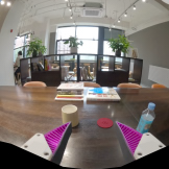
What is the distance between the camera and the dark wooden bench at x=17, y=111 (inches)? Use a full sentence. Seen from the camera, the dark wooden bench at x=17, y=111 lies at a depth of 19.6 in.
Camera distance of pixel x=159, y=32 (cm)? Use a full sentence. Pixel x=159, y=32 has a depth from the camera of 238.5 cm.
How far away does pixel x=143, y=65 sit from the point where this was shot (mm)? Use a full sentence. The distance from the camera to pixel x=143, y=65 is 4102 mm.
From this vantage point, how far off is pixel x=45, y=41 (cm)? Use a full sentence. The distance between the lens and pixel x=45, y=41 is 523.9 cm.
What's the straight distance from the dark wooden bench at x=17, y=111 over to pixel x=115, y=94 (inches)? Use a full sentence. As the crow flies, the dark wooden bench at x=17, y=111 to pixel x=115, y=94 is 32.8 in.
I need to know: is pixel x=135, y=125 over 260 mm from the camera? yes
